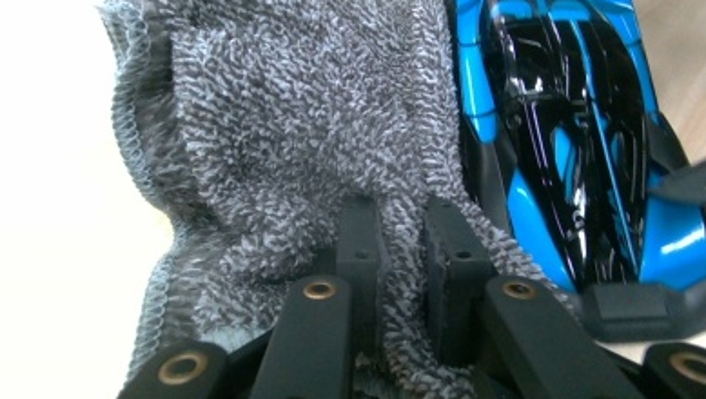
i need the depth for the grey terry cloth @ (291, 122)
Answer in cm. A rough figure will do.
10
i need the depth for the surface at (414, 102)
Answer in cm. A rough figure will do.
11
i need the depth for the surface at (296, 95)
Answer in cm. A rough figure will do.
10
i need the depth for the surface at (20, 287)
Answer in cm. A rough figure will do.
12
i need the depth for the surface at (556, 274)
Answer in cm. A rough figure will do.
9
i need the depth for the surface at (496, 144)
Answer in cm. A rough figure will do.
11
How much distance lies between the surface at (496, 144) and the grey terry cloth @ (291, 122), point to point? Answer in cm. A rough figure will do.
6
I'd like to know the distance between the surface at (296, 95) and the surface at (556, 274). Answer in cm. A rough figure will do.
8
